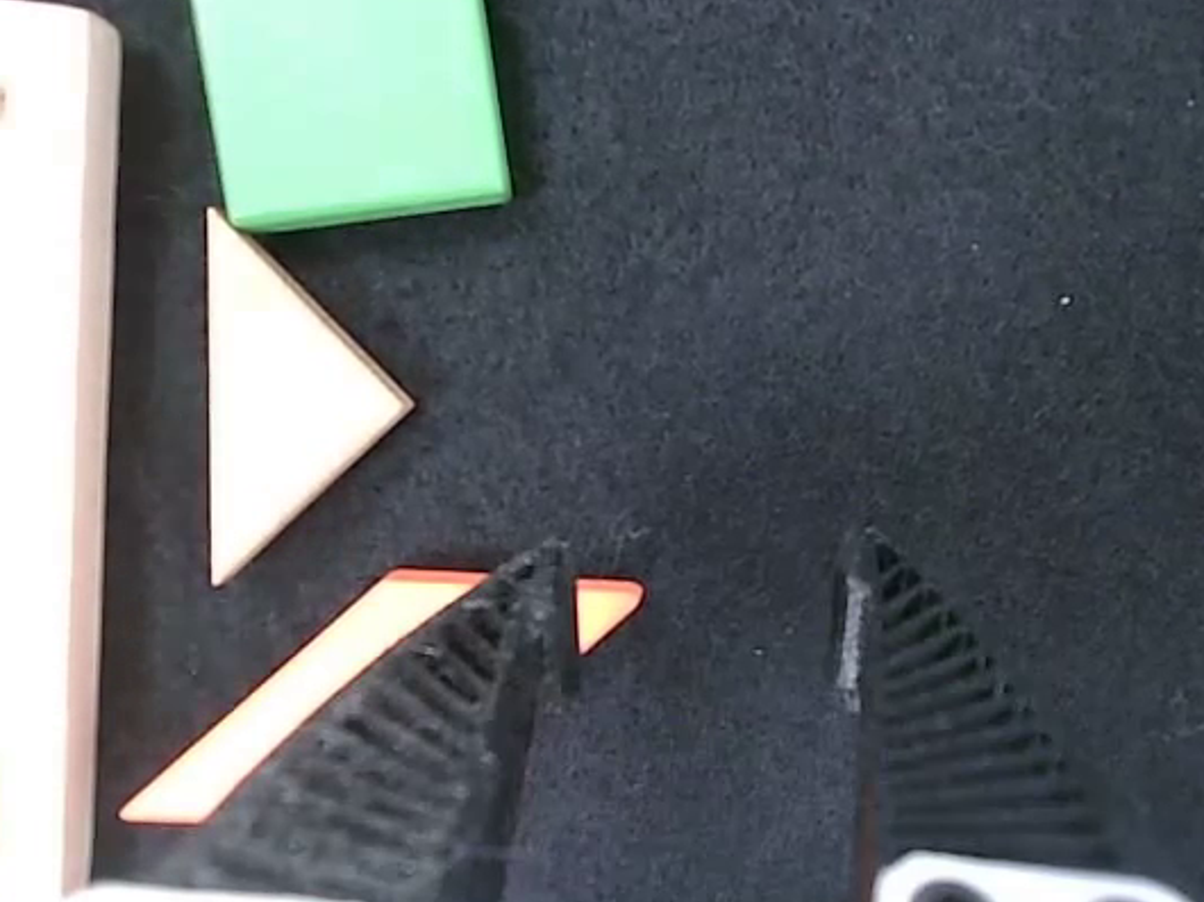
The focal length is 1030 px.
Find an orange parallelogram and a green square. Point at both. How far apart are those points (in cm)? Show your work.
Orange parallelogram: at (187, 791), depth: about 14.0 cm
Green square: at (344, 26), depth: about 13.1 cm
Difference across the image: about 10.3 cm
Depth difference = 14.0 - 13.1 = 0.9 cm
Total distance = sqrt(difference across the image^2 + depth difference^2) = sqrt(10.3^2 + 0.9^2) = 10.3 cm
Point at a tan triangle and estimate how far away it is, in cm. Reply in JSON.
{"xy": [303, 401], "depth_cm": 13.6}
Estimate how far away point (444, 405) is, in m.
0.144
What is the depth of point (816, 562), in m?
0.150
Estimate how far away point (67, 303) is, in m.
0.132
